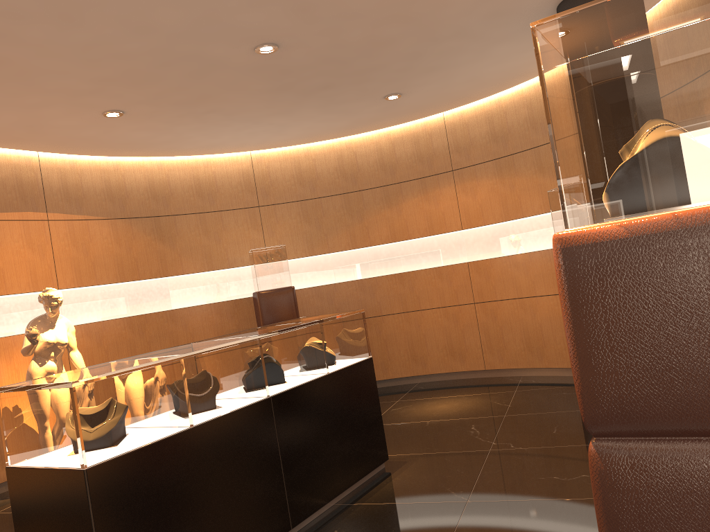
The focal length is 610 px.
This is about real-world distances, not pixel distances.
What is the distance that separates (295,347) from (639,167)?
2.88 m

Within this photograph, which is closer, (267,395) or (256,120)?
(267,395)

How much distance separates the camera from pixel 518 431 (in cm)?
510

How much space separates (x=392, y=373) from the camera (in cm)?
801

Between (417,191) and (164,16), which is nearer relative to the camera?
(164,16)

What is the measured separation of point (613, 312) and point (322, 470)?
300 cm

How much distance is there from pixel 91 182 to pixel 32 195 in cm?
72

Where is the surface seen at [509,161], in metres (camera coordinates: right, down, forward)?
(1.80, -1.21, 7.14)

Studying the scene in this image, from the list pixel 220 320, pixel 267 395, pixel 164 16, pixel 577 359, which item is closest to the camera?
pixel 577 359

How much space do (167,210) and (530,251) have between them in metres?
4.39

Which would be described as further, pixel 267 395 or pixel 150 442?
pixel 267 395

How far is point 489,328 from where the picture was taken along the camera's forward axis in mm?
7500

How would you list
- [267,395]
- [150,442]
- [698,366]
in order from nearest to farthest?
[698,366] < [150,442] < [267,395]

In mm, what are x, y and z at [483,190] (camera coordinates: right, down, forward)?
(1548, -914, 7402)

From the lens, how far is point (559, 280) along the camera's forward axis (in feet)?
4.73

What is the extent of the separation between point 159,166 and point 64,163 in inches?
43.8

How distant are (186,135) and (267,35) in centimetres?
258

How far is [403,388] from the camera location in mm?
7789

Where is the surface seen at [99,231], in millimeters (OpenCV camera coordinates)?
(-2907, -391, 6996)

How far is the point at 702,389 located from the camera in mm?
1290

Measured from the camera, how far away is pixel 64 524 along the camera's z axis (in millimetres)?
2689

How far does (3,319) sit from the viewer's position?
599cm

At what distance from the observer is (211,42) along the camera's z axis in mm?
4429
